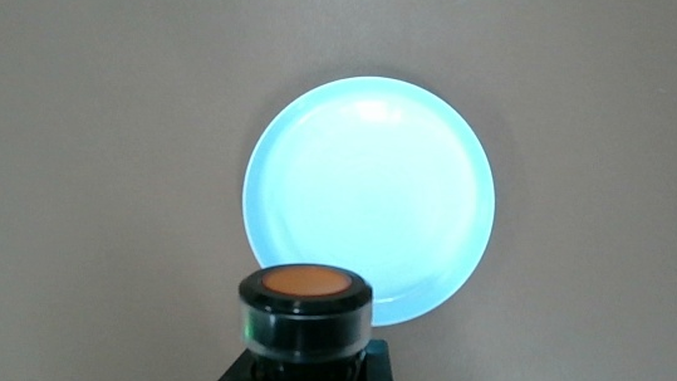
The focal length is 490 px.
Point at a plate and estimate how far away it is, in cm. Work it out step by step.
Location: (369, 181)
Endpoints: (262, 135), (484, 251)
Size in pixels = √((484 - 262)² + (251 - 135)²) = 250 px
Physical size ≈ 18.7 cm
Distance from the camera = focal length × physical size / size in pixels = 490 × 18.7 / 250 = 36.7 cm
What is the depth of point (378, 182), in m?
0.374
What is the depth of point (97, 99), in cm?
37.8
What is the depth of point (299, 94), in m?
0.373
